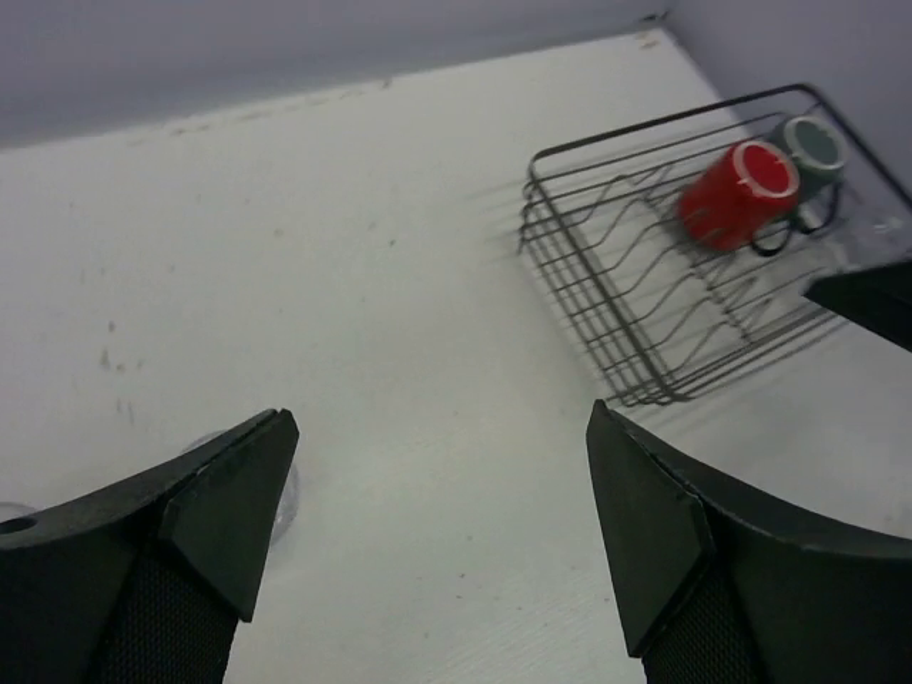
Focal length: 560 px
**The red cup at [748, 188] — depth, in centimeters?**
It's 54.3 cm away.

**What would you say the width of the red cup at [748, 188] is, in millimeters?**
About 81 mm.

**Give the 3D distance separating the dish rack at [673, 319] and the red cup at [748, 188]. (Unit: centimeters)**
Around 14.7 cm.

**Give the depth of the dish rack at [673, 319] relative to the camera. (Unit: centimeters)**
Depth: 58.4 cm.

